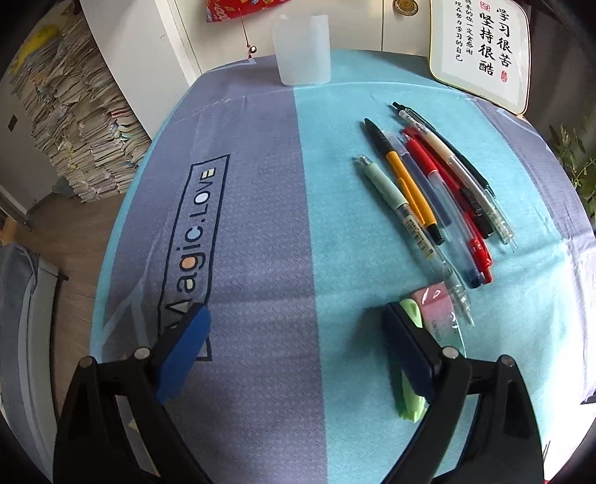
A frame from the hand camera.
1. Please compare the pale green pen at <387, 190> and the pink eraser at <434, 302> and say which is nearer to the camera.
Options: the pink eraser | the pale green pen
the pink eraser
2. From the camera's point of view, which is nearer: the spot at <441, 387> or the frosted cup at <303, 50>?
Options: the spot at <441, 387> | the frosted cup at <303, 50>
the spot at <441, 387>
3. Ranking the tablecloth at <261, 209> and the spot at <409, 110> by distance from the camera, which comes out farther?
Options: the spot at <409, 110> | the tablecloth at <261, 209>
the spot at <409, 110>
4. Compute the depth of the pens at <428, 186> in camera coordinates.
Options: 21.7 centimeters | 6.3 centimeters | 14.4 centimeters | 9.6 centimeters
14.4 centimeters
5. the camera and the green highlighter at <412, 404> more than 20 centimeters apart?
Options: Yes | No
No
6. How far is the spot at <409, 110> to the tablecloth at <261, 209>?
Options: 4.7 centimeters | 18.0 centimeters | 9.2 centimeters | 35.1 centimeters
18.0 centimeters
